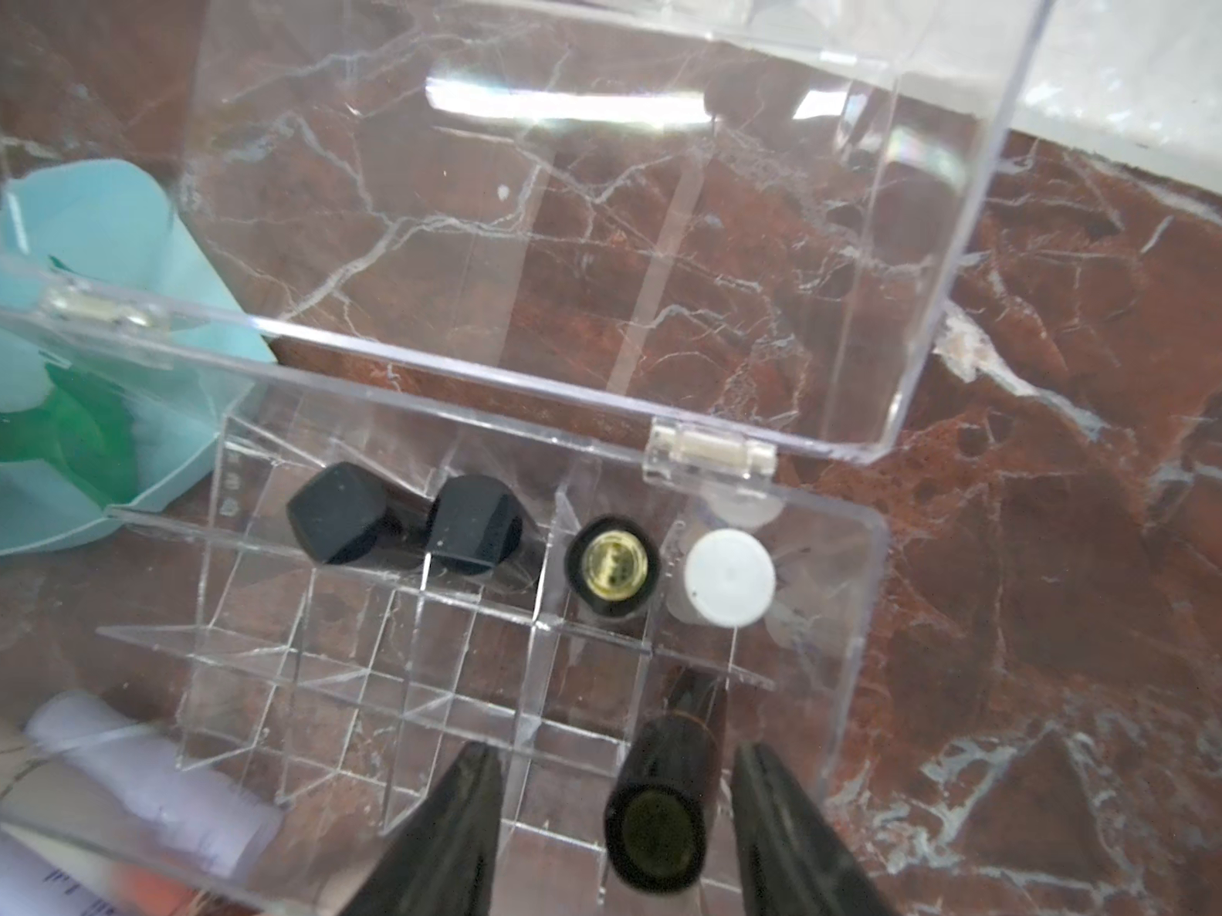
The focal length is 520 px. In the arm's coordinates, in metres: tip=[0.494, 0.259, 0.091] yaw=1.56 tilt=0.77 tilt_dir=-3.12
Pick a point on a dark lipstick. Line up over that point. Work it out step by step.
Dark lipstick: at (657, 817)
Going straight down, the gripper lands at: (616, 761)
Gap right in the picture ≈ 0.008 m
Gap up in the picture ≈ -0.008 m
Picture right, in the arm's axes = (cos(yaw), sin(yaw)) = (cos(1.56), sin(1.56)) = (0.011, 1.000)
Picture up, in the arm's axes = (-sin(yaw), cos(yaw)) = (-1.000, 0.011)
Move = gap right × picture right + gap up × picture up = 0.008 × (0.011, 1.000) + (-0.008) × (-1.000, 0.011) = (0.008, 0.008) m
Target = tip + move = (0.494, 0.259) + (0.008, 0.008) = (0.502, 0.267) m
Distance to move = √(0.008² + 0.008²) = 0.011 m
Lined up to begin with (within 0.02 m)? 0.011 < 0.02, so yes
